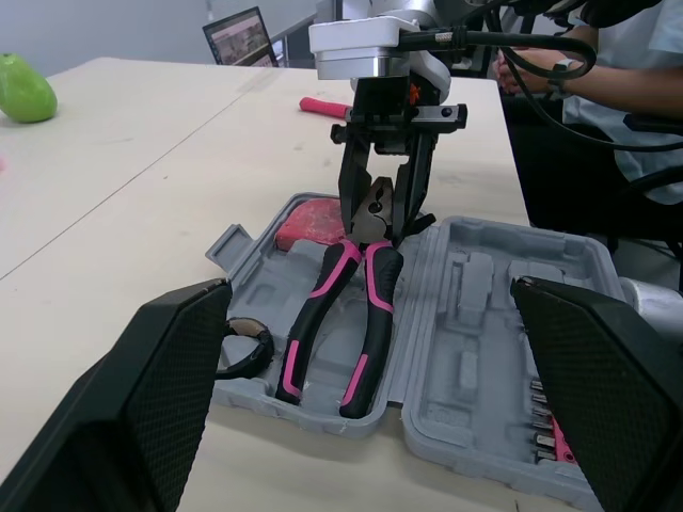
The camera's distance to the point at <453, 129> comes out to 24.9cm.
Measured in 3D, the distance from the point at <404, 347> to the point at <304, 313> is 6.1cm.
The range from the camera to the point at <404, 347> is 23.9cm.
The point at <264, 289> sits 28.5cm from the camera.
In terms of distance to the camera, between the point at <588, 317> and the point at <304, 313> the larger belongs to the point at <304, 313>.
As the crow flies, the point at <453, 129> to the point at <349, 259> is 9.9cm.
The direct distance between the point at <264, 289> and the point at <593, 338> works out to 23.5cm.
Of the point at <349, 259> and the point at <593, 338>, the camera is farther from the point at <349, 259>.
